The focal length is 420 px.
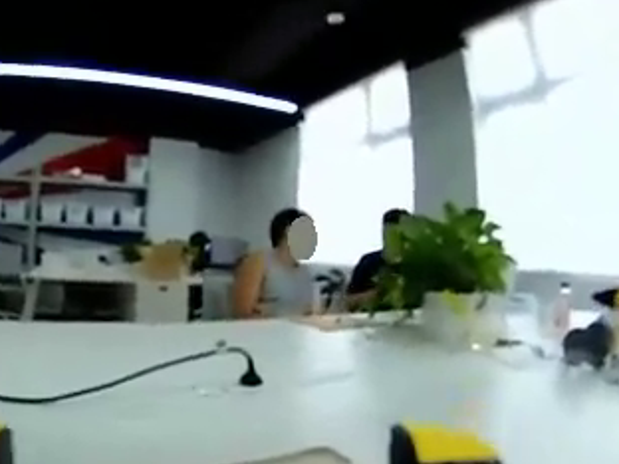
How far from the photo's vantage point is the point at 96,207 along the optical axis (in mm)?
4619

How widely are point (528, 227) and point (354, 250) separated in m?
1.783

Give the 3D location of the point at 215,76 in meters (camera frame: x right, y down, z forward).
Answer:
(-0.918, -1.636, 4.050)

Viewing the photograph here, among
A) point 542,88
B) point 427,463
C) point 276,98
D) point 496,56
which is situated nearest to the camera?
point 427,463

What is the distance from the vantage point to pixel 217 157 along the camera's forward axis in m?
5.712

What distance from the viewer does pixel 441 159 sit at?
122.46 inches

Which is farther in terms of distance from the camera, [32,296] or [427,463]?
[32,296]

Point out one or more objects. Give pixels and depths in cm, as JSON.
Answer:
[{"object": "white counter", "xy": [94, 423], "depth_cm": 39.1}, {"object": "potted plant", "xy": [443, 260], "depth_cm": 108.9}]

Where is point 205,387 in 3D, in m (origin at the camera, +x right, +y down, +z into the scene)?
(-0.150, 0.236, 0.583)

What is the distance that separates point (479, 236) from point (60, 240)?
4.698m

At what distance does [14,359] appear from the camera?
1.804 ft

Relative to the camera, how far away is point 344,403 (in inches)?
22.27

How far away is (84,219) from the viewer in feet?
14.769

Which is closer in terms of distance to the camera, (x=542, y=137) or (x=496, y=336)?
(x=496, y=336)

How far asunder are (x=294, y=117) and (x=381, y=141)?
1538 millimetres

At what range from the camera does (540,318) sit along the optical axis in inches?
55.44

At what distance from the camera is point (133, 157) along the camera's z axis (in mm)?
4991

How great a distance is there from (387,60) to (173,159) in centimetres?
315.5
